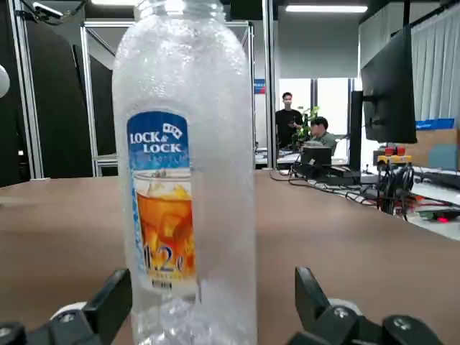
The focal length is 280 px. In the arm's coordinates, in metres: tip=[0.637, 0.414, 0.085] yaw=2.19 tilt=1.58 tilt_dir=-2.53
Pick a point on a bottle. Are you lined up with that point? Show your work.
Bottle: pixel (181, 85)
Where the gripper would land if lowered straight down: (215, 271)
Offset right in the picture ≈ -0.015 m
Offset up in the picture ≈ 0.001 m
Picture right, in the arm's axes = (cos(yaw), sin(yaw)) = (cos(2.19), sin(2.19)) = (-0.580, 0.814)
Picture up, in the arm's axes = (-sin(yaw), cos(yaw)) = (-0.814, -0.580)
Move = offset right * picture right + offset up * picture up = -0.015 * (-0.580, 0.814) + 0.001 * (-0.814, -0.580) = (0.008, -0.013) m
New position = tip + move = (0.637, 0.414) + (0.008, -0.013) = (0.645, 0.401) m
Distance to move = sqrt(0.008^2 + (-0.013)^2) = 0.015 m
Lined up (within 0.02 m)? 0.015 < 0.02, so yes
